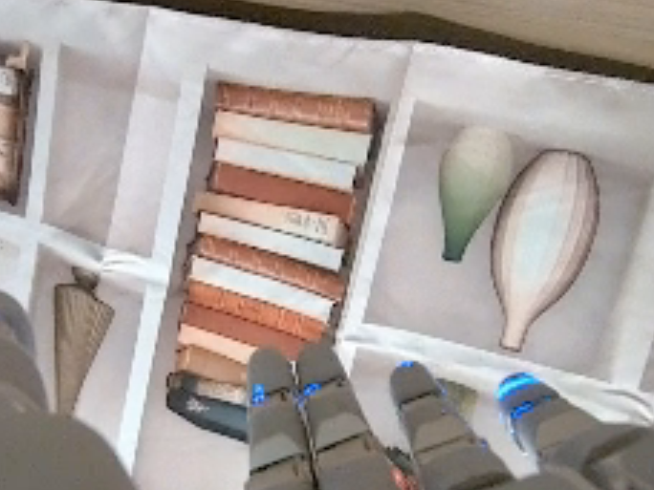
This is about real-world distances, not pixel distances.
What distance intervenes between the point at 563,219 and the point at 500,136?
0.216ft

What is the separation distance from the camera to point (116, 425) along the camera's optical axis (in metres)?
0.526

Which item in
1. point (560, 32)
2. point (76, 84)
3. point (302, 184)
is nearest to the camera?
point (560, 32)

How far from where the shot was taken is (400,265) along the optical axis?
480 millimetres

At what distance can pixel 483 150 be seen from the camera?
1.561ft

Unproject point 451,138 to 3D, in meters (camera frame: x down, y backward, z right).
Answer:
(-0.062, -0.476, 0.079)

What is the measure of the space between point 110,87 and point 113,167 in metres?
0.061

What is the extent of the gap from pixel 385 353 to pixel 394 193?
0.347 ft

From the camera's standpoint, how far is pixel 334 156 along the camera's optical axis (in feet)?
1.610

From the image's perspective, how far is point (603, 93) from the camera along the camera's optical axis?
47.0 centimetres

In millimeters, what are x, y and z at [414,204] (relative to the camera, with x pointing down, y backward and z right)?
(-23, -478, 57)

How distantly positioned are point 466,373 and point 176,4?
0.347 metres

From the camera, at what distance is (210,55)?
51.7 cm

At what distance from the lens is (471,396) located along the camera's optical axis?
0.473 m

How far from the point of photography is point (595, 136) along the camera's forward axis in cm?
47.1

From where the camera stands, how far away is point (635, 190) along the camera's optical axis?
0.469 metres

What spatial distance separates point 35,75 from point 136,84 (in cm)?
11.0

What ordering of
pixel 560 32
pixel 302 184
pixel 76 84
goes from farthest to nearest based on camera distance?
pixel 76 84 > pixel 302 184 > pixel 560 32

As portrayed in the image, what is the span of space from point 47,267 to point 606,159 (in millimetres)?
449

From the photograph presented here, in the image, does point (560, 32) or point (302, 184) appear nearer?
point (560, 32)

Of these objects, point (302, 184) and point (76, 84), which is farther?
point (76, 84)

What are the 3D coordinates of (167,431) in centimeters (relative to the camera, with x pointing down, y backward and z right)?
(14.7, -51.8, -13.8)
